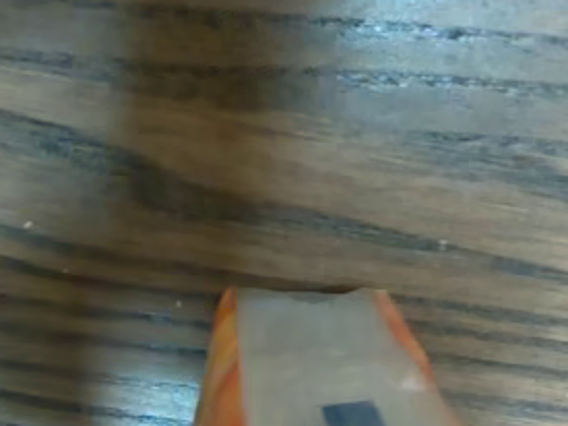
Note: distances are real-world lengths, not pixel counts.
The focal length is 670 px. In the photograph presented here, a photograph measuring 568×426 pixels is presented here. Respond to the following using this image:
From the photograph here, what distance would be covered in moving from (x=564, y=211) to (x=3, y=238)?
79 millimetres

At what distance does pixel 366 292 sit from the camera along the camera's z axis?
97 millimetres

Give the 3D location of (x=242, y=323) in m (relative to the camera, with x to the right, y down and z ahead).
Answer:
(-0.006, 0.015, 0.088)

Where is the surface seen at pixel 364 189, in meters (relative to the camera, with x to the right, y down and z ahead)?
(0.011, -0.003, 0.094)

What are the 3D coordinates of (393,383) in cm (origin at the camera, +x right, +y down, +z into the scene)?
(1.2, 1.9, 7.5)

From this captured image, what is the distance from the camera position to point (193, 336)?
9.8cm

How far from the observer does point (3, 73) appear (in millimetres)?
87

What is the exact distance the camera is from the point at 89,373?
98mm

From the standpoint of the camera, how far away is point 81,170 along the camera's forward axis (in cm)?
9.1

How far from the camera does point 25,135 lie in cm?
8.9

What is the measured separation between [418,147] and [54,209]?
5.1cm

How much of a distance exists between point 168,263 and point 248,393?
0.095 feet

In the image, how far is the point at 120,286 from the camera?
95 millimetres

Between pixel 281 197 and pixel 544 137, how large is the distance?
0.122ft

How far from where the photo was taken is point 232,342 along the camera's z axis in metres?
0.084

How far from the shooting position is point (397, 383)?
0.075 metres

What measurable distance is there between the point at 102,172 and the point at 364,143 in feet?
0.117
